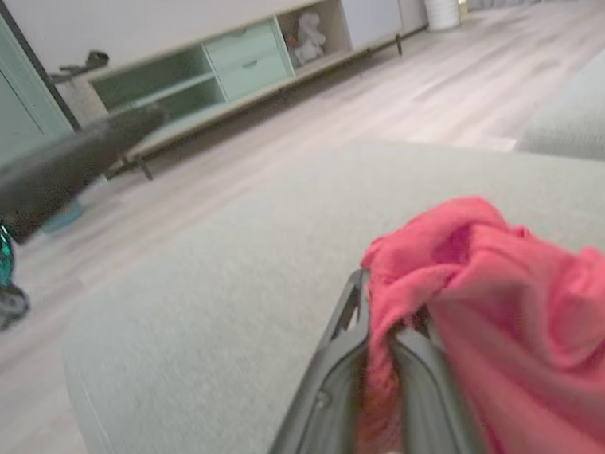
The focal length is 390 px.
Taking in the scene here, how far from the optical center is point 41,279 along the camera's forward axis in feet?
4.992

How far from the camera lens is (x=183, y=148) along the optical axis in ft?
7.818

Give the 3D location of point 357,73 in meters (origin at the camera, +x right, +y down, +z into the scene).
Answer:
(0.380, -1.049, 2.709)

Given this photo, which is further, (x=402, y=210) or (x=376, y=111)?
(x=376, y=111)

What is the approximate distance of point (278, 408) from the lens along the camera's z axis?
0.247m

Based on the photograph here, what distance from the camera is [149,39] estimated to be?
2.236m

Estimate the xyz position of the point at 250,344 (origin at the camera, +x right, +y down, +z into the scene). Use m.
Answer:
(-0.039, 0.089, 0.303)

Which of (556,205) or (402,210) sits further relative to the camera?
(402,210)

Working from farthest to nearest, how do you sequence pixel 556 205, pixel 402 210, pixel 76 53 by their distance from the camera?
pixel 76 53 > pixel 402 210 > pixel 556 205

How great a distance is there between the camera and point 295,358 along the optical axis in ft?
0.892

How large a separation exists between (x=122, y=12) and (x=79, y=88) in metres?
0.519

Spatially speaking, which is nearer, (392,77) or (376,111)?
(376,111)

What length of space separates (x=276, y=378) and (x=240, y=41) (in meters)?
2.197

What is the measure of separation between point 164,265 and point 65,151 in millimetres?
304

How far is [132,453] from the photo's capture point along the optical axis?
0.282 metres

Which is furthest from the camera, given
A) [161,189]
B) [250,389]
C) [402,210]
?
[161,189]

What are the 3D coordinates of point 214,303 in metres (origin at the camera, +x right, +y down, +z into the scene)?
(-0.077, 0.069, 0.367)

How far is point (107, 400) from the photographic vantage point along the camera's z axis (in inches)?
13.27

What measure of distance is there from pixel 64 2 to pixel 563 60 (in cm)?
236.1

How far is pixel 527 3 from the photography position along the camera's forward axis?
3.234m

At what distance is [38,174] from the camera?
175mm

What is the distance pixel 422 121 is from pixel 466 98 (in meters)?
0.274

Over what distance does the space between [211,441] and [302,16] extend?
277.5 cm
